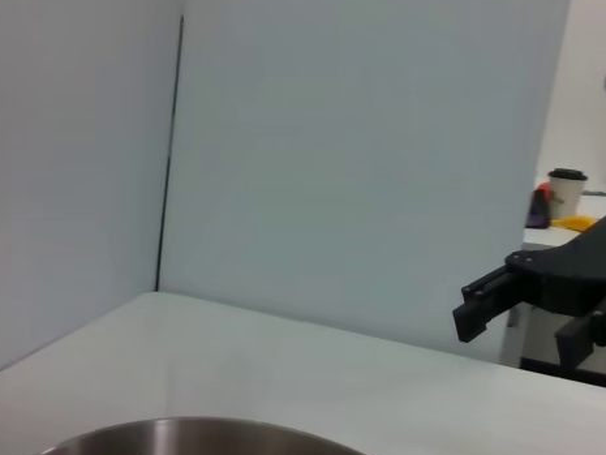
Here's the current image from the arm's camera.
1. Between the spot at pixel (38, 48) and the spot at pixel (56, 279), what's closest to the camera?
spot at pixel (38, 48)
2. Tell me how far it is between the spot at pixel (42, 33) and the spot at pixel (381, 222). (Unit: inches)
15.7
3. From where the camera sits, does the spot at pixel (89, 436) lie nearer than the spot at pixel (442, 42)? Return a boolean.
true
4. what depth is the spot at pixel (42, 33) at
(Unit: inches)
25.0
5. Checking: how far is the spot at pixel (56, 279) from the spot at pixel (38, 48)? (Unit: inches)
8.5
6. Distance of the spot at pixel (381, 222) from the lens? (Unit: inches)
33.7
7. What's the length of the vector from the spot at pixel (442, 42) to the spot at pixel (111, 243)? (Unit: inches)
15.5
